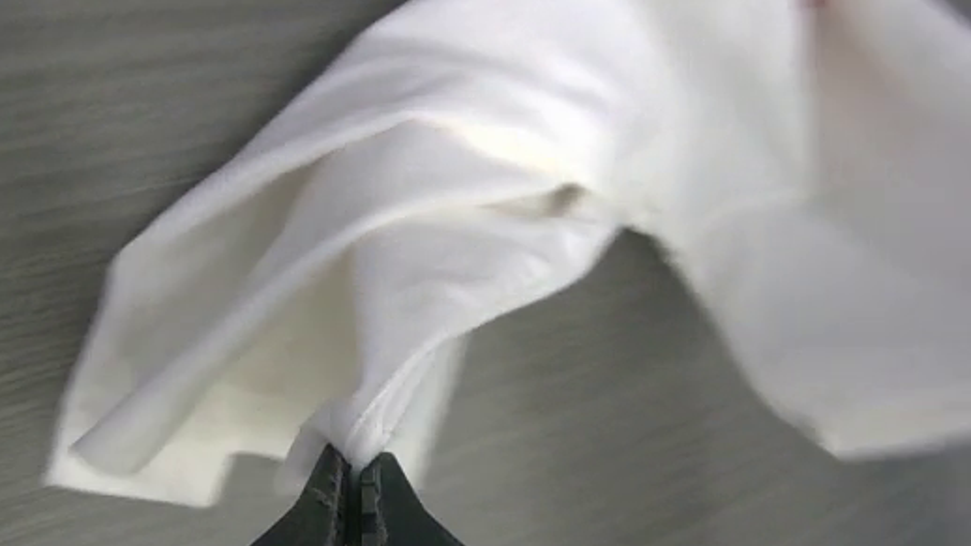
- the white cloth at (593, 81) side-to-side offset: right: 8.8 centimeters
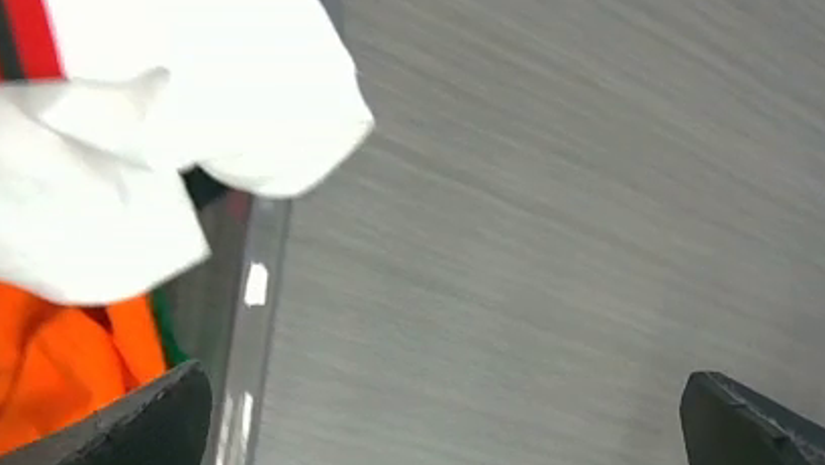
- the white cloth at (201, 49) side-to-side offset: left: 8.7 centimeters
